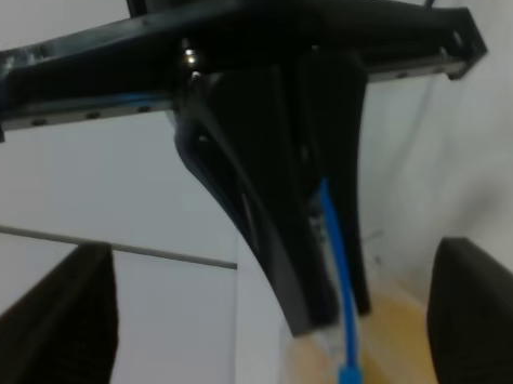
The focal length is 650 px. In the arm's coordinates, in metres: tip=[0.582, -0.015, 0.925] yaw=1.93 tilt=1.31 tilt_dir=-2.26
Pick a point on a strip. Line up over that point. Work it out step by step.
Strip: at (345, 285)
Where the gripper would land: right of the image
Offset right in the image: about -0.038 m
Offset up in the image: about 0.021 m
Image right, in the arm's axes = (cos(yaw), sin(yaw)) = (cos(1.93), sin(1.93)) = (-0.352, 0.936)
Image up, in the arm's axes = (-sin(yaw), cos(yaw)) = (-0.936, -0.352)
Move = offset right * image right + offset up * image up = -0.038 * (-0.352, 0.936) + 0.021 * (-0.936, -0.352) = (-0.006, -0.043) m
Target = tip + move = (0.582, -0.015) + (-0.006, -0.043) = (0.576, -0.058) m
Distance to move = sqrt((-0.006)^2 + (-0.043)^2) = 0.043 m
Lined up before the move (within 0.02 m)? 0.043 >= 0.02, so no
